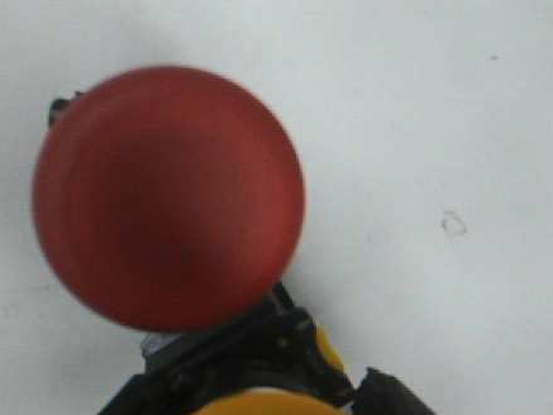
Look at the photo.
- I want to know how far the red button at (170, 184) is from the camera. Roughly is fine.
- 3 inches.
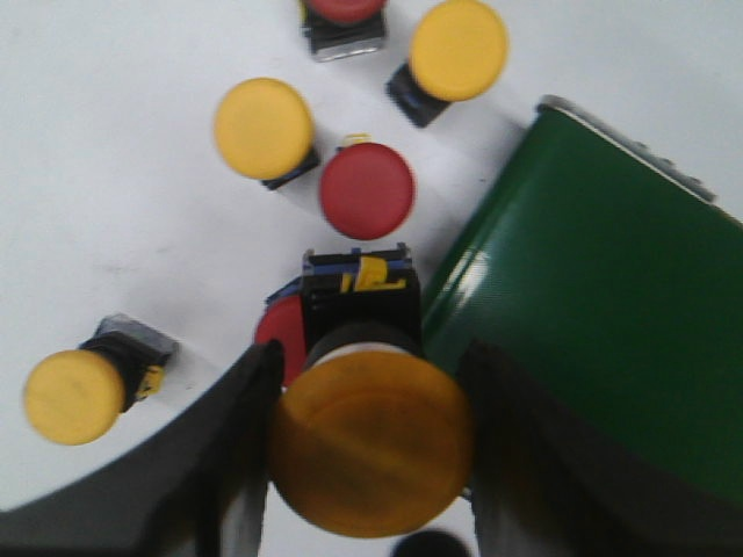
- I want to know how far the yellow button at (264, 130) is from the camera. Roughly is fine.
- 9 inches.
